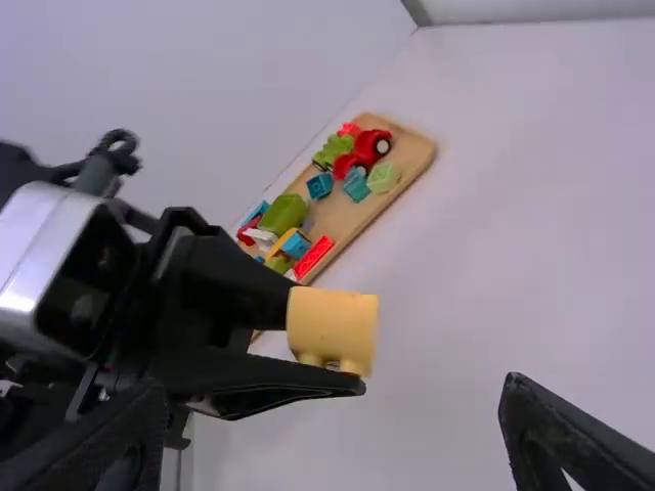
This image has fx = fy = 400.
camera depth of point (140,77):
666 millimeters
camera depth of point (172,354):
152 millimeters
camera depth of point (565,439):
69 millimeters
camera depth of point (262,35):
694 millimeters
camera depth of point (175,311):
167 millimeters
